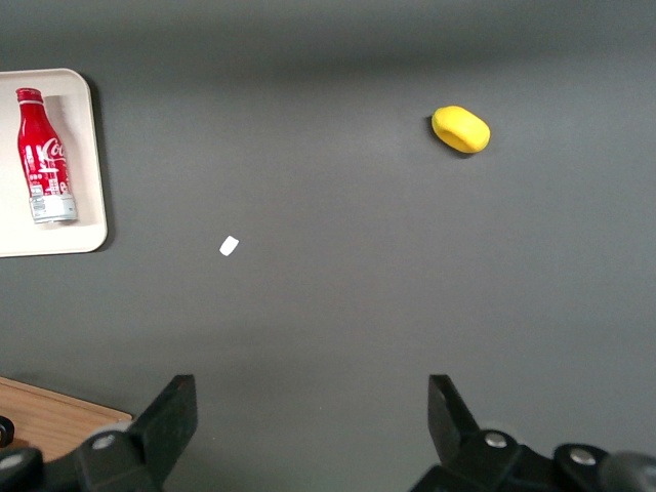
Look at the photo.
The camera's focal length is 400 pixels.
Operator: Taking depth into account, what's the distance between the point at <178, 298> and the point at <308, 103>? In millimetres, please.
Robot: Roughly 354 mm
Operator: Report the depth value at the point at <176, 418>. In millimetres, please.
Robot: Roughly 126 mm
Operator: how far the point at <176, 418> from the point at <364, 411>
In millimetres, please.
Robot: Roughly 547 mm
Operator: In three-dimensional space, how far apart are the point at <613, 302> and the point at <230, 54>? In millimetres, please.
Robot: Roughly 691 mm
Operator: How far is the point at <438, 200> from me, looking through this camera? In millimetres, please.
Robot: Roughly 591 mm
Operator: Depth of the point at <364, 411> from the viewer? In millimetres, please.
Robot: Roughly 623 mm
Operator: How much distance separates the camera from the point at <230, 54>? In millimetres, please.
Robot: Roughly 571 mm
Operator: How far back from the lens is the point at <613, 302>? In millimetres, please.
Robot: Roughly 606 mm
